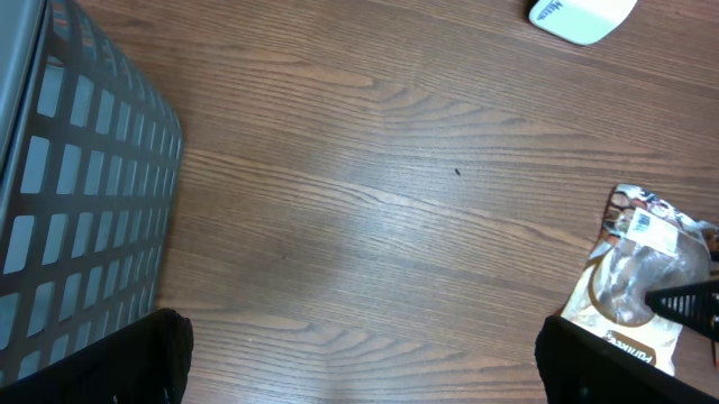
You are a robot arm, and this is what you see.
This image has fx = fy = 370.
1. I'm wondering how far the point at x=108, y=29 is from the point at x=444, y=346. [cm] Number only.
50.4
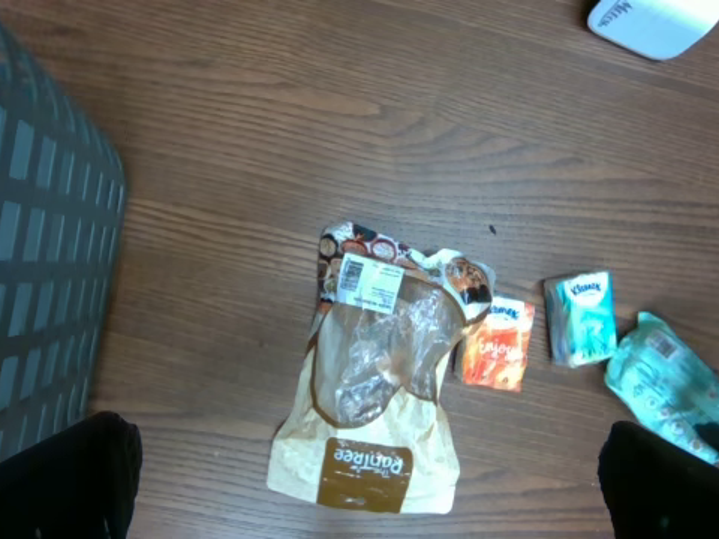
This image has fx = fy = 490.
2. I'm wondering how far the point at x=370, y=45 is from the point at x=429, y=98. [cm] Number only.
6.6
